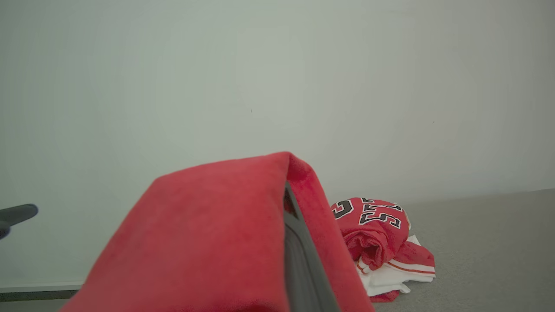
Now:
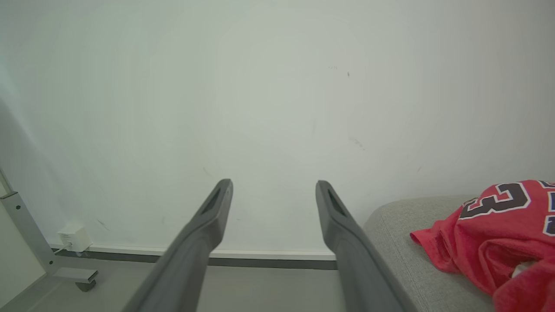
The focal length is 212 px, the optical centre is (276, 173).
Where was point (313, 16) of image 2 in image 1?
[221, 60]
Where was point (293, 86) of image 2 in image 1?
[205, 117]
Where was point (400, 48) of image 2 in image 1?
[293, 94]
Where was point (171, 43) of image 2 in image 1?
[82, 68]
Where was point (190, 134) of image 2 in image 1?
[100, 156]
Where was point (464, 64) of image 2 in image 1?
[340, 109]
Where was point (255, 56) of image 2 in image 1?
[168, 87]
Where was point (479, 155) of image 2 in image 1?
[358, 178]
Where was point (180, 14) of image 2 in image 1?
[92, 42]
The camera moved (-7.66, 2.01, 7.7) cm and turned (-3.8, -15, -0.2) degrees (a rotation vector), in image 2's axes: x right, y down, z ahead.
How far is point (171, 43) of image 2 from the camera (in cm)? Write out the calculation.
Same point in image 1: (82, 68)
Lens distortion: too large to triangulate
Depth: about 50.3 cm
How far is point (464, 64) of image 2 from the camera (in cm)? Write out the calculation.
Same point in image 1: (340, 109)
Lens distortion: too large to triangulate
Depth: about 43.0 cm
